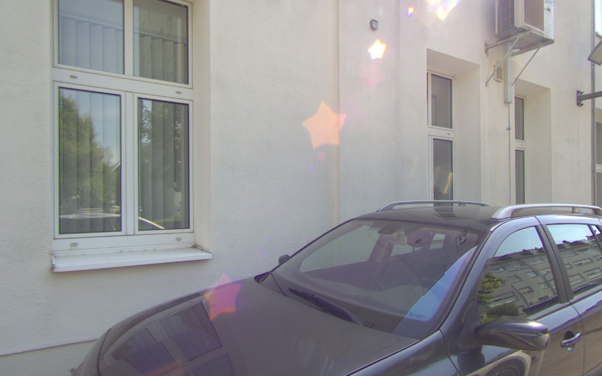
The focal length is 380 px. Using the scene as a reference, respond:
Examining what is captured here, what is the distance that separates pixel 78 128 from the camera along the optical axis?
11.4 ft

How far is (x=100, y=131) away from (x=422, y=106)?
156 inches

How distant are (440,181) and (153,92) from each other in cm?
441

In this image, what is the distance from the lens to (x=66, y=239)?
116 inches

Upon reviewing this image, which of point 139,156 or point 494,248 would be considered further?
point 139,156

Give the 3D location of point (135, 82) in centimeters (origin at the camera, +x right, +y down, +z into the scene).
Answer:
(-144, -88, 331)

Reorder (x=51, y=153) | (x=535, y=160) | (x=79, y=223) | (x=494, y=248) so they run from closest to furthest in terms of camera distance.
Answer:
(x=494, y=248) < (x=51, y=153) < (x=79, y=223) < (x=535, y=160)

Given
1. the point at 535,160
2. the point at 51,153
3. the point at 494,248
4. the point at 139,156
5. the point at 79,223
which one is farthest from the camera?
the point at 535,160

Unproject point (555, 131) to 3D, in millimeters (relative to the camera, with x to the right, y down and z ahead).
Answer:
(4414, -934, 6795)

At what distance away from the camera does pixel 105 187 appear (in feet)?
11.8

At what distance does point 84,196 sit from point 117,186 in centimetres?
58

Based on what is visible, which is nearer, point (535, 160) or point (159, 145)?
point (159, 145)

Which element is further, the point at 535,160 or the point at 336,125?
the point at 535,160

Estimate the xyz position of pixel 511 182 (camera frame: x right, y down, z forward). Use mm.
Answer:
(3829, -83, 7061)

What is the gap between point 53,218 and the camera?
10.7 ft

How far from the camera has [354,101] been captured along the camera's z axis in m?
4.03

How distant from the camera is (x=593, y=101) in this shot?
801cm

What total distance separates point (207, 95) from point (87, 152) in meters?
1.32

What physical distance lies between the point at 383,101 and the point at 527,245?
2.27m

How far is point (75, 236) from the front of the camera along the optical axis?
9.80 ft

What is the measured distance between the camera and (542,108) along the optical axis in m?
6.66

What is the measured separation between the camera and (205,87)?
10.6 ft

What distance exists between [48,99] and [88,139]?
0.64 metres
